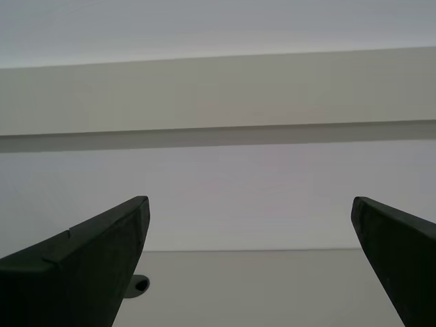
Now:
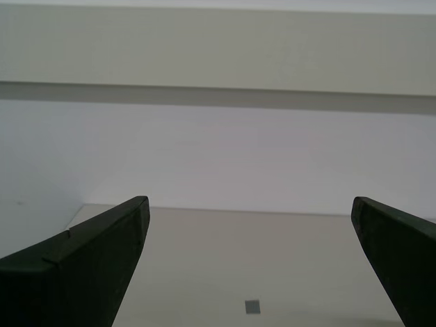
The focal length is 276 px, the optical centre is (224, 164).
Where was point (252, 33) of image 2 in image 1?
[249, 74]
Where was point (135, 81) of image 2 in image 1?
[142, 125]
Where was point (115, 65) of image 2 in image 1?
[124, 113]
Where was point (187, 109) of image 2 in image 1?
[193, 150]
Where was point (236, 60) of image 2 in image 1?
[236, 100]
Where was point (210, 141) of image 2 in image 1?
[217, 179]
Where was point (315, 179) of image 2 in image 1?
[325, 211]
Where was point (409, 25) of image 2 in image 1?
[394, 57]
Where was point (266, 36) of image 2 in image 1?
[263, 76]
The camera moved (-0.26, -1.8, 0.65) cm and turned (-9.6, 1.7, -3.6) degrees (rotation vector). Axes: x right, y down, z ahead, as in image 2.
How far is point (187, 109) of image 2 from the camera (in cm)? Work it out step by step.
In image 1: (193, 150)
Lens distortion: small
With the camera's turn undone = (193, 150) rotated by (9.6, -1.7, 3.6) degrees = (186, 100)
Parallax in y = 100 - 109 = -9 px, too small to triangulate
Depth by eye ~ 51.7 cm
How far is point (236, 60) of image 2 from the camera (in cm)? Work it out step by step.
In image 1: (236, 100)
Lens distortion: small
With the camera's turn undone = (236, 100) rotated by (9.6, -1.7, 3.6) degrees = (234, 50)
Parallax in y = 50 - 60 = -10 px
Pixels from centre = 50 - 164 = -114 px
Depth = (focal length * move down - pixels from centre * move ahead) / parallax = (276 * (-1.8) - (-114) * 0.65) / (-10) = (-496.8 - (-74.1)) / (-10) = -422.7 / (-10) = 42.3 cm
